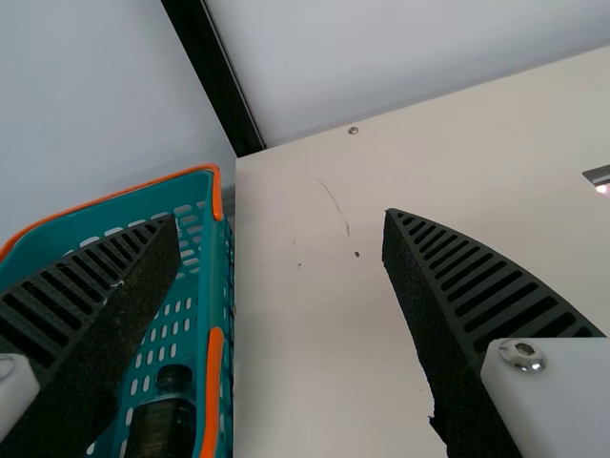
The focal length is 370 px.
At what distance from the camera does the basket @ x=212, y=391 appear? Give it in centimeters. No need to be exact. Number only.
24
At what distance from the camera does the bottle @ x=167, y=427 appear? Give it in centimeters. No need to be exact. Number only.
29
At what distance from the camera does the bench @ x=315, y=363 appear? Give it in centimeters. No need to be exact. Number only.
31
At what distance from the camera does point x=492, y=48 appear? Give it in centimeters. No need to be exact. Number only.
54
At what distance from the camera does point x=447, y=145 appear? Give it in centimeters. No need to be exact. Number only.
45
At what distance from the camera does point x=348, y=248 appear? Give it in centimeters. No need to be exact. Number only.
39
